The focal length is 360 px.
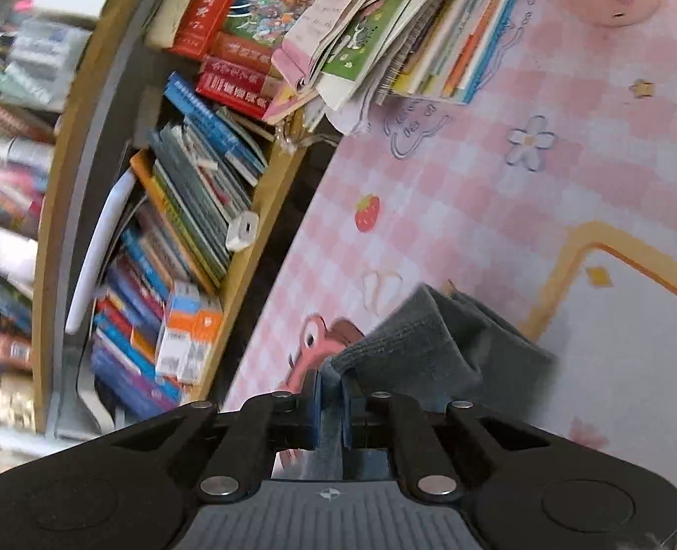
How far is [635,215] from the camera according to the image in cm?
15.1

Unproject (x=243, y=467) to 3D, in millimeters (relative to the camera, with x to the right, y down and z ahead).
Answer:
(-17, 35, 60)

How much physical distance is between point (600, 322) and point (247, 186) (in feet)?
1.615

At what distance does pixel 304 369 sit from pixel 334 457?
0.265 metres

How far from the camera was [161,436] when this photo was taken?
0.072 metres

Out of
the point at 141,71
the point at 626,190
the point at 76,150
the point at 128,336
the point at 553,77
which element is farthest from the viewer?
the point at 128,336

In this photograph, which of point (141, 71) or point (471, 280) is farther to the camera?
point (141, 71)

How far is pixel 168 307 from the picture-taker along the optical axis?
51.1 cm

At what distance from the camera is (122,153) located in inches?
17.88

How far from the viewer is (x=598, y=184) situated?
0.568 ft

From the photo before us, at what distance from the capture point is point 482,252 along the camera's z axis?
0.238 metres

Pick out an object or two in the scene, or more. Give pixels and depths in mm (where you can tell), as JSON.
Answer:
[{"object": "pink cover", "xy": [514, 198], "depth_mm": 224}, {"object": "grey garment", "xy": [439, 352]}]

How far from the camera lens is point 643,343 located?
0.136m

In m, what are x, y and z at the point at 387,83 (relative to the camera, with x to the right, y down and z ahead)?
(0.044, -0.166, 0.290)

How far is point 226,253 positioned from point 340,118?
29.1 centimetres

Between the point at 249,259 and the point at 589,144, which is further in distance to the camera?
the point at 249,259

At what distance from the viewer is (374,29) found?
0.249 m

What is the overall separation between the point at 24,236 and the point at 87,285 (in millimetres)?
141
